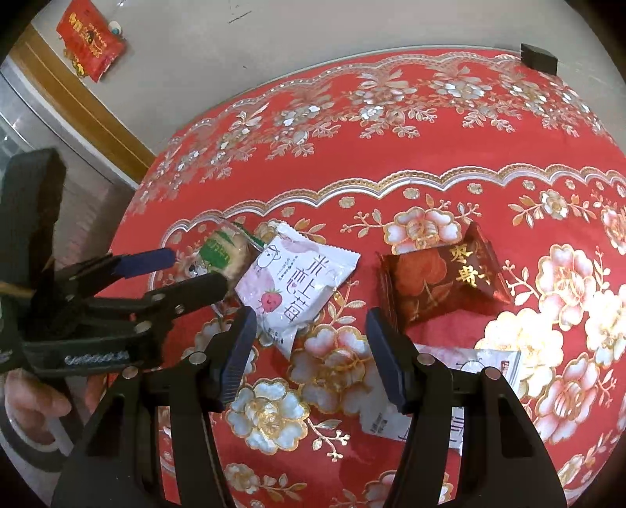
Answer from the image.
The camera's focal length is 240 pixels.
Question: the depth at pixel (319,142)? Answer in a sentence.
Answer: From the lens, pixel (319,142) is about 22.1cm away.

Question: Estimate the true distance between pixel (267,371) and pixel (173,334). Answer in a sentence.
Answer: A string stretched from pixel (267,371) to pixel (173,334) would measure 10.7cm.

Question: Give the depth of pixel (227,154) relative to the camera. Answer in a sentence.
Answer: The camera sees pixel (227,154) at a depth of 28.3cm.

